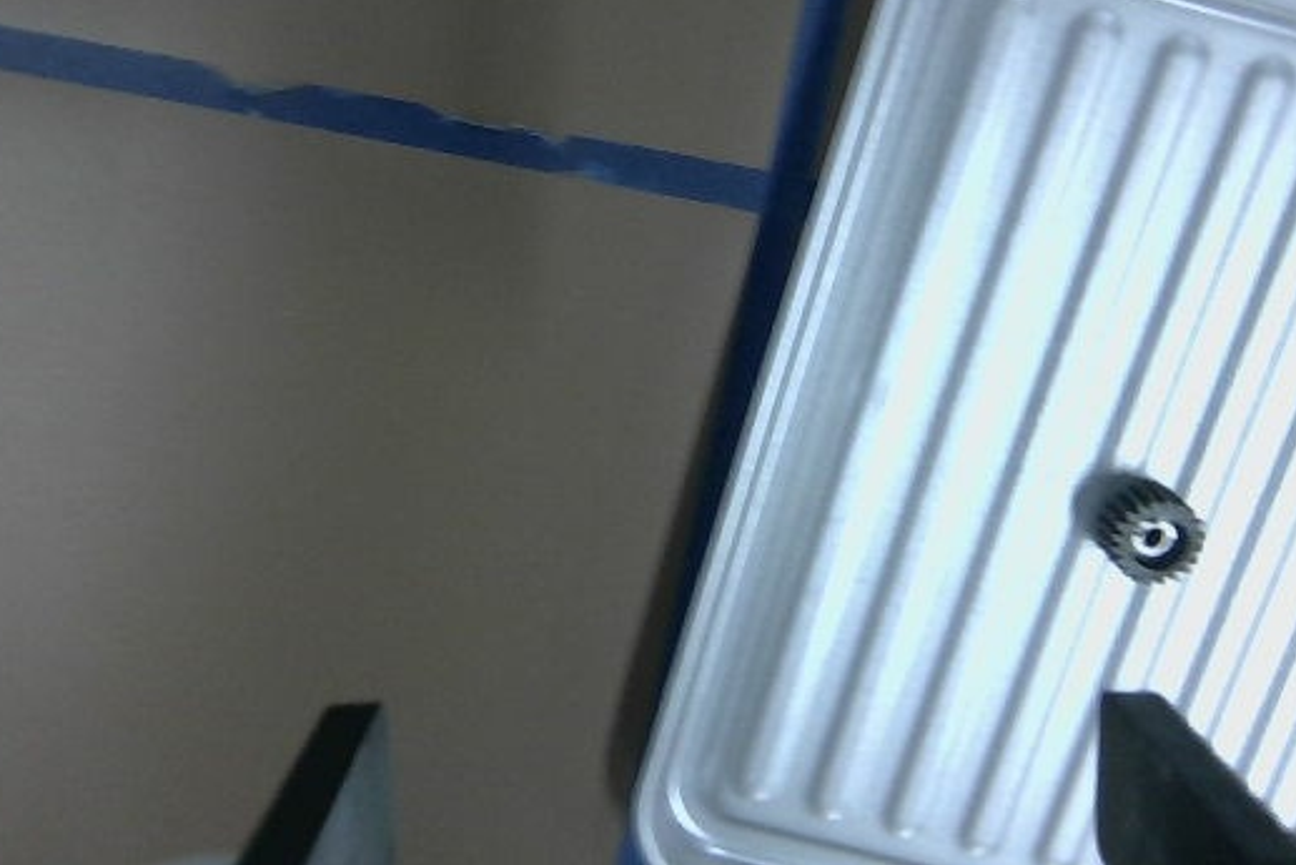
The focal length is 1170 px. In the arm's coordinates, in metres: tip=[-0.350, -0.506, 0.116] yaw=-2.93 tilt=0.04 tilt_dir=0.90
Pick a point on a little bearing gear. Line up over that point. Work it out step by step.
Little bearing gear: pixel (1141, 525)
Where the gripper would land: (715, 479)
Offset right in the image ≈ 0.097 m
Offset up in the image ≈ -0.010 m
Image right, in the arm's axes = (cos(yaw), sin(yaw)) = (cos(-2.93), sin(-2.93)) = (-0.978, -0.210)
Image up, in the arm's axes = (-sin(yaw), cos(yaw)) = (0.210, -0.978)
Move = offset right * image right + offset up * image up = 0.097 * (-0.978, -0.210) + (-0.010) * (0.210, -0.978) = (-0.097, -0.011) m
Goal = tip + move = (-0.350, -0.506) + (-0.097, -0.011) = (-0.447, -0.517) m
Distance to move = sqrt((-0.097)^2 + (-0.011)^2) = 0.098 m
Lined up already (within 0.02 m)? 0.098 >= 0.02, so no
